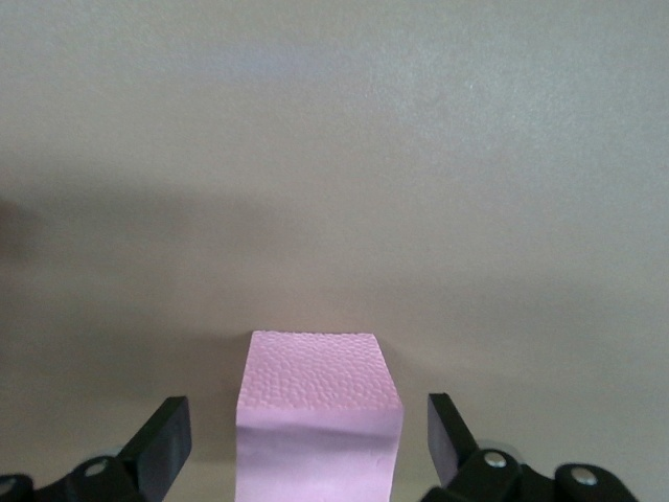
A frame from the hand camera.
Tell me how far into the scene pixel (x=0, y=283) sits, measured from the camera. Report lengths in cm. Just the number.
17.3

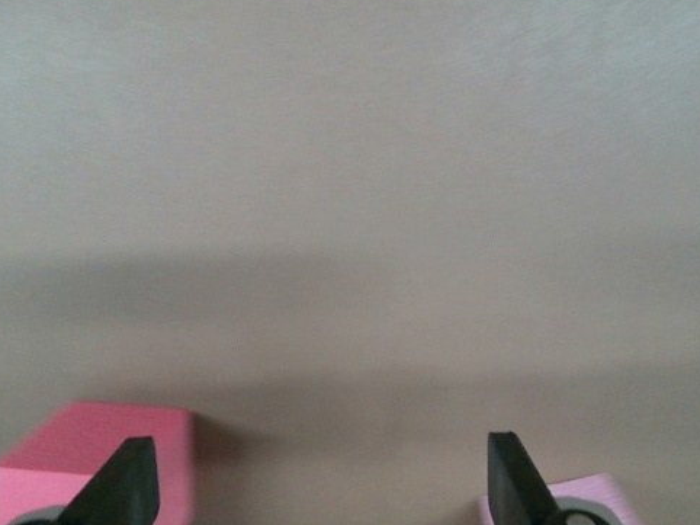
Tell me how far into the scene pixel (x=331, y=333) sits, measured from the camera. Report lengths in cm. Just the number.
26.7

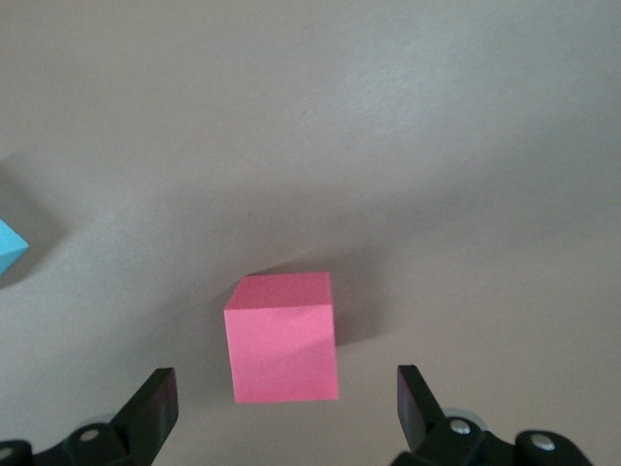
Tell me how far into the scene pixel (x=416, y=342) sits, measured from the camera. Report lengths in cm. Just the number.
27.3

